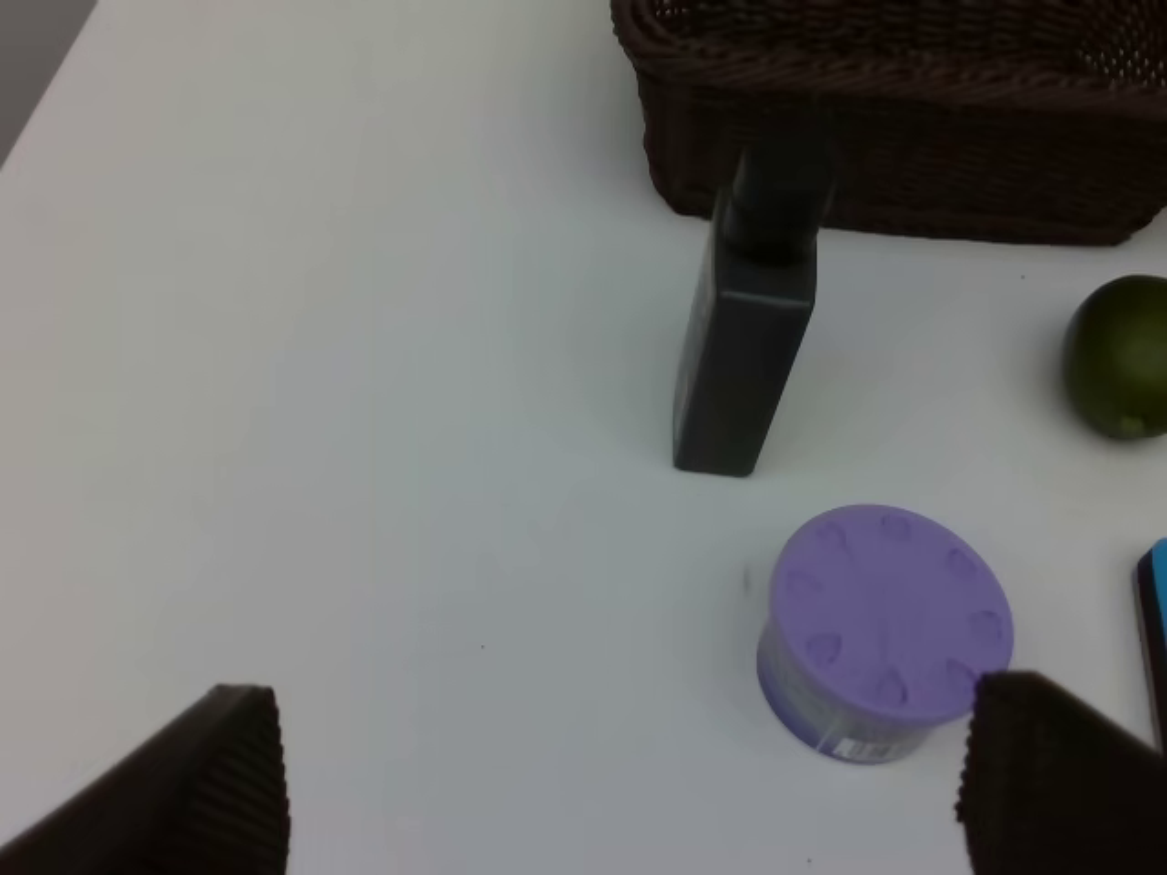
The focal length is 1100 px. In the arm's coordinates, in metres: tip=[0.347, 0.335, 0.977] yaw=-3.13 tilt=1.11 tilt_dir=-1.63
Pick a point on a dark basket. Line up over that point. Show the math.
Dark basket: pixel (876, 166)
Where the gripper would land: below the image
Error right in the image ≈ 0.145 m
Error up in the image ≈ 0.346 m
Image right, in the arm's axes = (cos(yaw), sin(yaw)) = (cos(-3.13), sin(-3.13)) = (-1.000, -0.012)
Image up, in the arm's axes = (-sin(yaw), cos(yaw)) = (0.012, -1.000)
Move = error right * image right + error up * image up = 0.145 * (-1.000, -0.012) + 0.346 * (0.012, -1.000) = (-0.141, -0.348) m
New position = tip + move = (0.347, 0.335) + (-0.141, -0.348) = (0.206, -0.013) m
Length of the move = sqrt((-0.141)^2 + (-0.348)^2) = 0.375 m
Lined up to begin with (within 0.02 m)? 0.375 >= 0.02, so no
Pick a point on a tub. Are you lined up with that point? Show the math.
Tub: pixel (890, 627)
Where the gripper would land: below the image
Error right in the image ≈ 0.115 m
Error up in the image ≈ 0.122 m
Image right, in the arm's axes = (cos(yaw), sin(yaw)) = (cos(-3.13), sin(-3.13)) = (-1.000, -0.012)
Image up, in the arm's axes = (-sin(yaw), cos(yaw)) = (0.012, -1.000)
Move = error right * image right + error up * image up = 0.115 * (-1.000, -0.012) + 0.122 * (0.012, -1.000) = (-0.114, -0.123) m
New position = tip + move = (0.347, 0.335) + (-0.114, -0.123) = (0.233, 0.212) m
Length of the move = sqrt((-0.114)^2 + (-0.123)^2) = 0.168 m
Lined up (within 0.02 m)? 0.168 >= 0.02, so no
